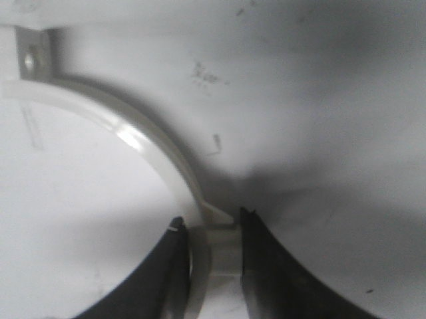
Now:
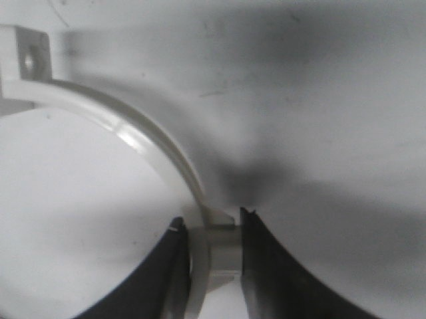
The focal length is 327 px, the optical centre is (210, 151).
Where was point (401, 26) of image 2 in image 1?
out of view
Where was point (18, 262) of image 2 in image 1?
out of view
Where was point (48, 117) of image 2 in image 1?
out of view
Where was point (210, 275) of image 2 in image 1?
moved
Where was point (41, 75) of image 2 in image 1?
moved
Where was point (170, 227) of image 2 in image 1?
on the gripper
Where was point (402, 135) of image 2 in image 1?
out of view
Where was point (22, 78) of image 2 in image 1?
moved
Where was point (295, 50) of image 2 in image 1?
out of view
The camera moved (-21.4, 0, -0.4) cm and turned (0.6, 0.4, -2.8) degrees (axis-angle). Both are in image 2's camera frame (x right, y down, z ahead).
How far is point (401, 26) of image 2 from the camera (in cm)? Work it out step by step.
Match in image 1: out of view, so can't triangulate
Depth by eye ≈ 12.2 cm
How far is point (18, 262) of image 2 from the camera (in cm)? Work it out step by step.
Match in image 1: out of view, so can't triangulate
Depth by eye ≈ 14.9 cm
